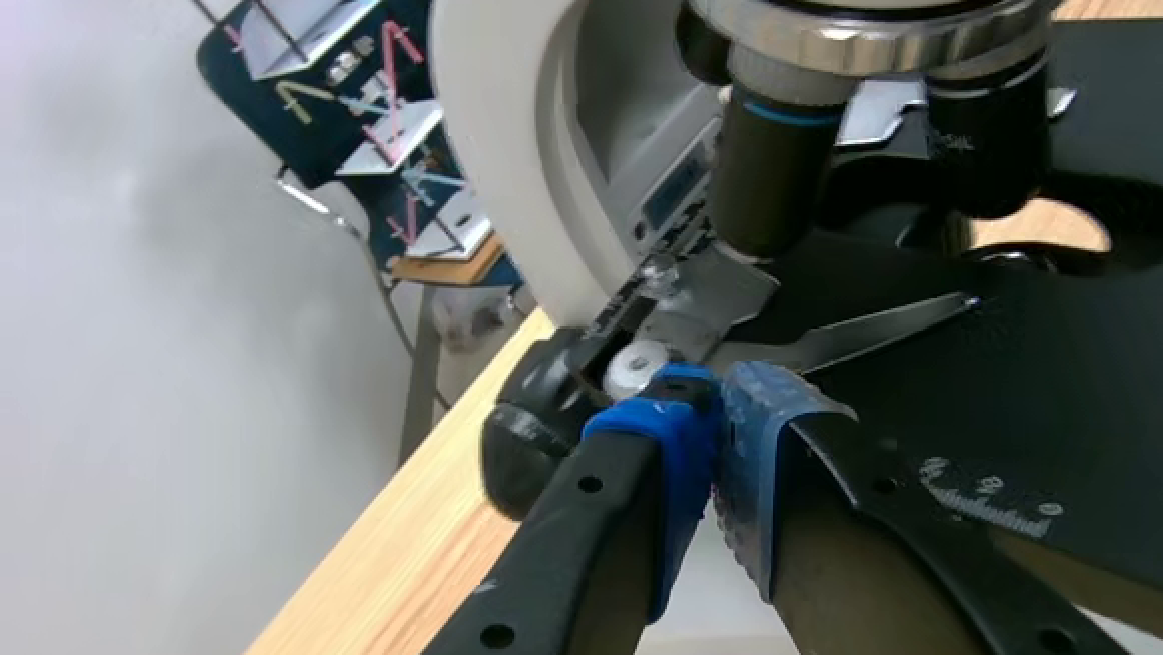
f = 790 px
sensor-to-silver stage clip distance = 0.16 meters.
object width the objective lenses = 0.02 meters.
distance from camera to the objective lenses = 0.14 meters.
